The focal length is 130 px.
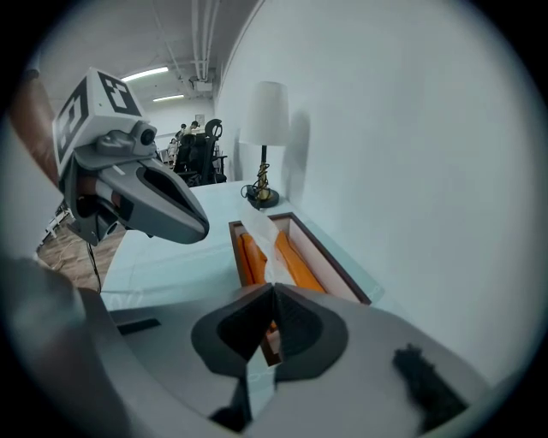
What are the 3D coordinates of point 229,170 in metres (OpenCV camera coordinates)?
(-0.635, -0.676, 1.748)

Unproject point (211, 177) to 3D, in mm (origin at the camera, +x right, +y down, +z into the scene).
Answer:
(-587, -379, 1125)

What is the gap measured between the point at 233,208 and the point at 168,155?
5215 millimetres

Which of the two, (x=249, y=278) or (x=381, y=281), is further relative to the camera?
(x=381, y=281)

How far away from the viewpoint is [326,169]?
325mm

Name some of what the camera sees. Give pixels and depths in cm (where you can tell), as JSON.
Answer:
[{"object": "box", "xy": [330, 260], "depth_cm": 17.6}, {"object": "tissue", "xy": [265, 245]}]

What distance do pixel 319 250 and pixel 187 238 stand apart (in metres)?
0.179

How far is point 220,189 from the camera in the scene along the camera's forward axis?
0.583m

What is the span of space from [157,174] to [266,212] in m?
0.349

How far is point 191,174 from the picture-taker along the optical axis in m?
1.239

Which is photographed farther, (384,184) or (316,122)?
(316,122)

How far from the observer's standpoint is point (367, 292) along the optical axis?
21.2 centimetres

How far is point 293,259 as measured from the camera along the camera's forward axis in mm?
185

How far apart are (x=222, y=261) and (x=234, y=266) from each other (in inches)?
1.26

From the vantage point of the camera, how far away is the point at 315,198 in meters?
0.387

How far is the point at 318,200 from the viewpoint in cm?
37.9

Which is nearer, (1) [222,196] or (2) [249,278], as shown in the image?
(2) [249,278]

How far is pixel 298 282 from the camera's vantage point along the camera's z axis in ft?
0.504
